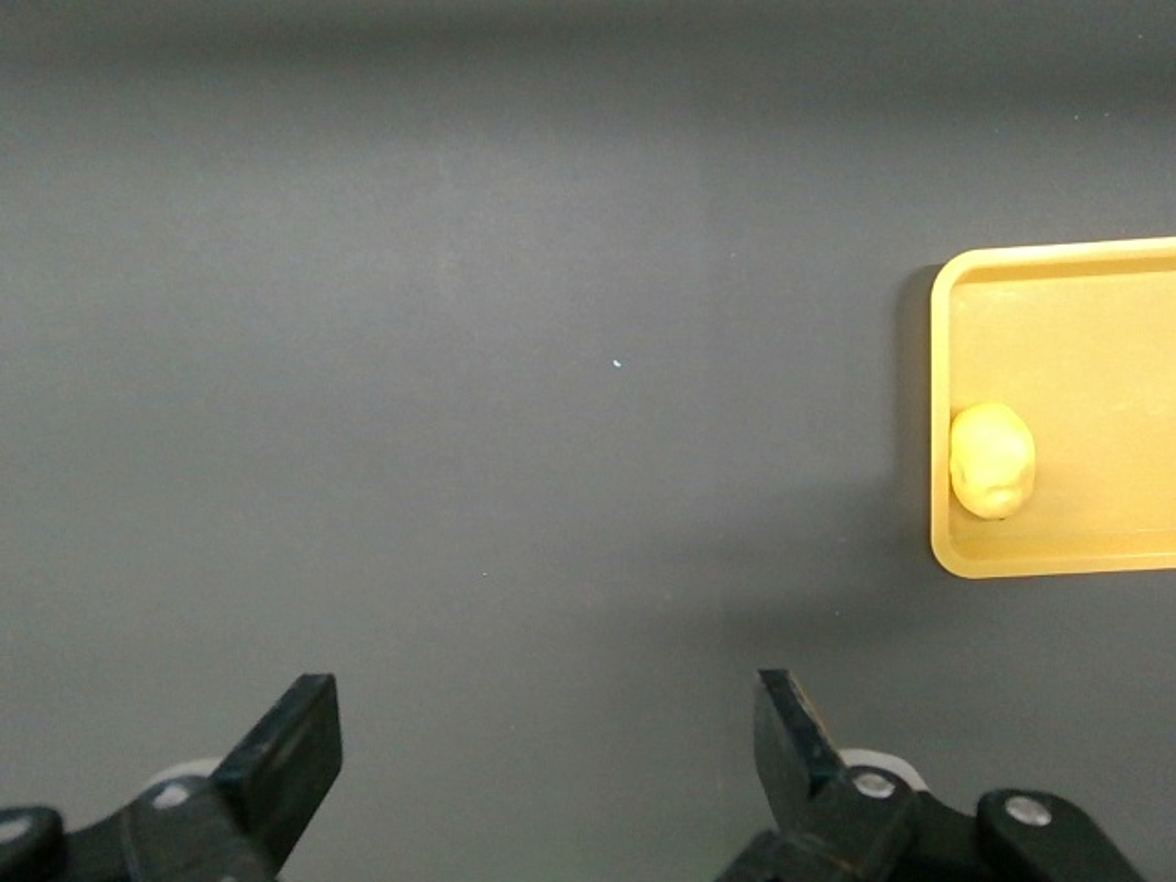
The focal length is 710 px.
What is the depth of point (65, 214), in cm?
59.4
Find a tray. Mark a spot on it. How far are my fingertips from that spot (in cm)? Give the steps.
Where the fingertips would meet: pixel (549, 718), depth ≈ 16.4 cm
Tray: pixel (1059, 331), depth ≈ 57.8 cm
Ahead = object depth − fingertip depth = 57.8 − 16.4 = 41.4 cm
Right of the fingertips ≈ 39.2 cm
Down from the fingertips ≈ -15.8 cm
Total distance = √(ahead² + right² + down²) = √(41.4² + 39.2² + (-15.8)²) = 59.2 cm
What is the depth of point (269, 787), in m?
0.118
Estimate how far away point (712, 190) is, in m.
0.576
